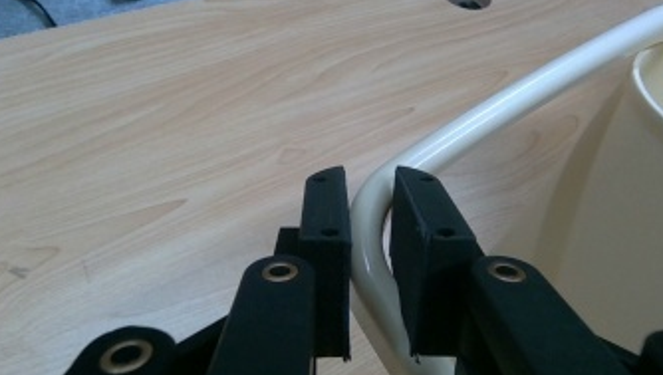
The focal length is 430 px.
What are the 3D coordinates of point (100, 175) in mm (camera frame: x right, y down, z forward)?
(-143, -7, 266)

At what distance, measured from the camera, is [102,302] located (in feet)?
0.731

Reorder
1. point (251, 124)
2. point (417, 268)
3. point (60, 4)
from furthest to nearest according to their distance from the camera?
point (60, 4) → point (251, 124) → point (417, 268)

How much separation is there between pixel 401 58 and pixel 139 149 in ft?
0.701

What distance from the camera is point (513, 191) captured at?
289mm

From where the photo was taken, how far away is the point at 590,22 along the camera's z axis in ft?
1.352

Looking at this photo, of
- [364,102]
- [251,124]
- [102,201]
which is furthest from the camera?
[364,102]

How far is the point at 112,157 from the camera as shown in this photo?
274 millimetres

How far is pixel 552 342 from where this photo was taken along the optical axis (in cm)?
5.7

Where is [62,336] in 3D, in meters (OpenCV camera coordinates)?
(-0.134, 0.074, 0.212)

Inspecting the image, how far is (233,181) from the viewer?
10.74 inches

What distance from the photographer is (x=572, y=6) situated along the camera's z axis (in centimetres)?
42.4

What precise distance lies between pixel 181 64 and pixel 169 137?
2.88 inches

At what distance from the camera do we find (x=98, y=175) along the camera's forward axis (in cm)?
26.6

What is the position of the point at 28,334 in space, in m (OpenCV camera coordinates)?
(-0.150, 0.073, 0.211)

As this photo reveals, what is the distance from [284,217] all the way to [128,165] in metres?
0.106

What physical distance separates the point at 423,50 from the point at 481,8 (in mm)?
97

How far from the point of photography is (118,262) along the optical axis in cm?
23.6

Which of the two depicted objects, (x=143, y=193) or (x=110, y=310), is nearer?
(x=110, y=310)

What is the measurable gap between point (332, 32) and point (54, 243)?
0.258 m

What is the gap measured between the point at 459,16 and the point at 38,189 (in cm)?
36.1

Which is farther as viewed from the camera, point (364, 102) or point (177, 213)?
point (364, 102)

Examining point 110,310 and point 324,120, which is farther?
point 324,120
